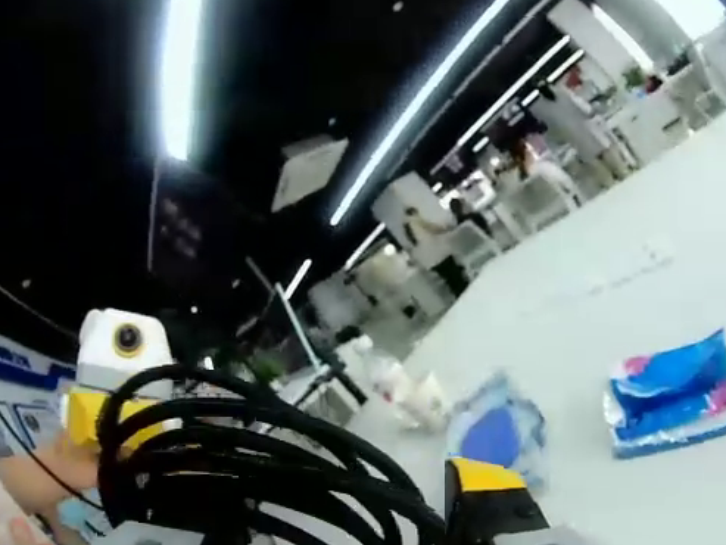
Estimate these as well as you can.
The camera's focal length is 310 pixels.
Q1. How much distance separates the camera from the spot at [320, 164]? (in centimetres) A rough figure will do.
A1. It's roughly 339 cm from the lens.

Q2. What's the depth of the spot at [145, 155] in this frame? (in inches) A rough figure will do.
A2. Roughly 74 in.

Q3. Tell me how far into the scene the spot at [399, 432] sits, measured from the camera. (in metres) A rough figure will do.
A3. 0.49 m or so.

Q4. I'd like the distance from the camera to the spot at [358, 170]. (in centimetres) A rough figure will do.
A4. The camera is 448 cm from the spot at [358, 170].

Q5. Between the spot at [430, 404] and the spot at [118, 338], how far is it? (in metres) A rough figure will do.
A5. Roughly 0.39 m.

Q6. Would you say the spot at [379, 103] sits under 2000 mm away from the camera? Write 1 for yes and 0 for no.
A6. 0

